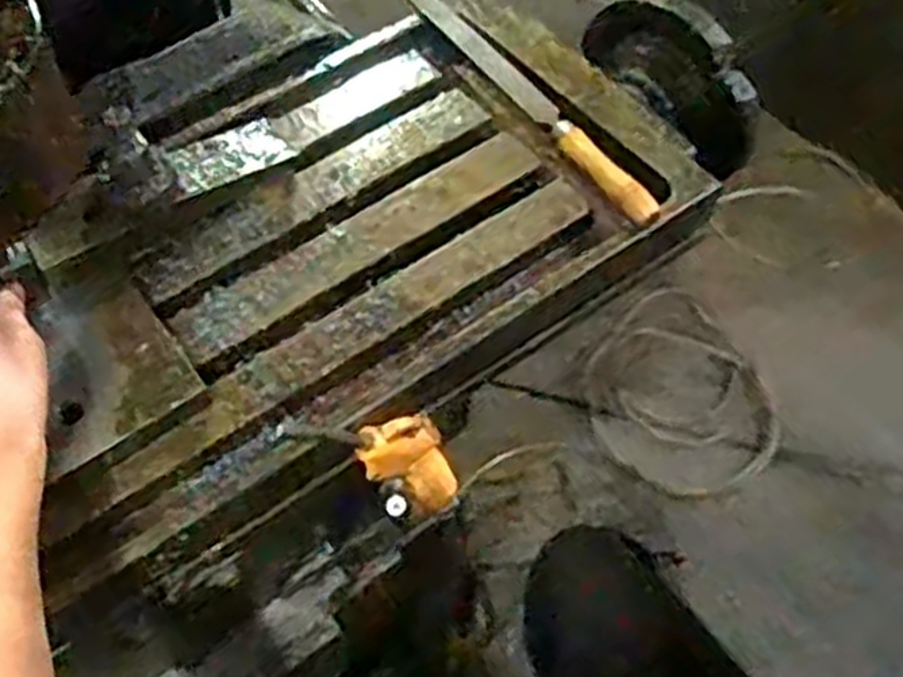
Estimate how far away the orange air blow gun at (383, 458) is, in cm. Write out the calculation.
Opposite edges: (274, 435), (438, 428)
Real size: about 9.3 cm
Size in pixels = sqrt((438 - 274)^2 + (435 - 428)^2) = 164 px
Focal length: about 980 px
Distance from the camera = focal length * real size / size in pixels = 980 * 9.3 / 164 = 55.6 cm
